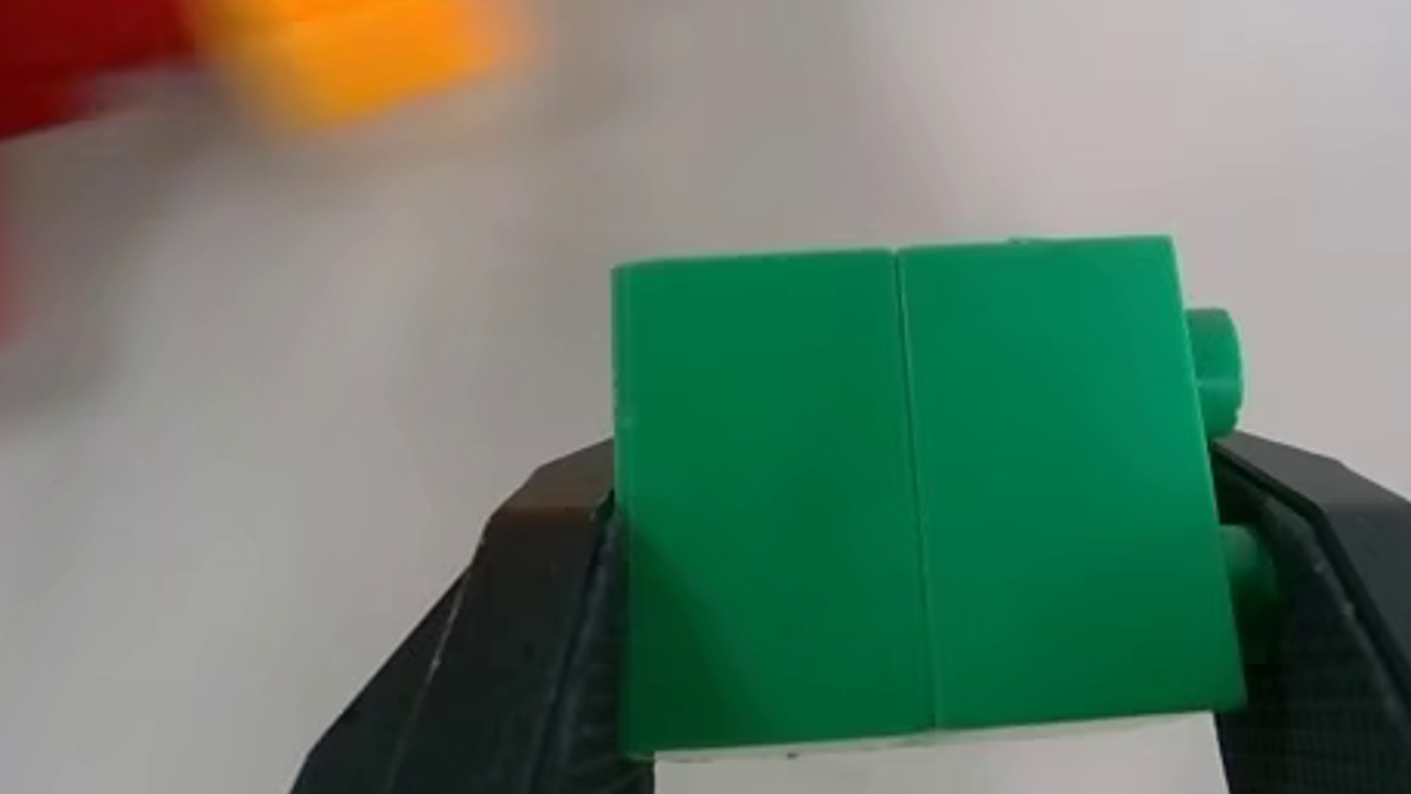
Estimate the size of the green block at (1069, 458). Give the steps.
Actual span ≈ 3.2 cm
Edges: (1052, 241), (1090, 719)
Span in pixels = √((1090 − 1052)² + (719 − 241)²) = 480 px
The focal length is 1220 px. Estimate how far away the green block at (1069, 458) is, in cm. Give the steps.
Depth = focal length × actual span / span in pixels = 1220 × 3.2 / 480 = 8.1 cm
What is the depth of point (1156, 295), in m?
0.085
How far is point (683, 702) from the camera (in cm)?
7.6
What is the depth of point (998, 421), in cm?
8.2
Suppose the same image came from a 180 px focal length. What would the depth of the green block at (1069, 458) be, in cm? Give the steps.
Depth = focal length × actual span / span in pixels = 180 × 3.2 / 480 = 1.2 cm
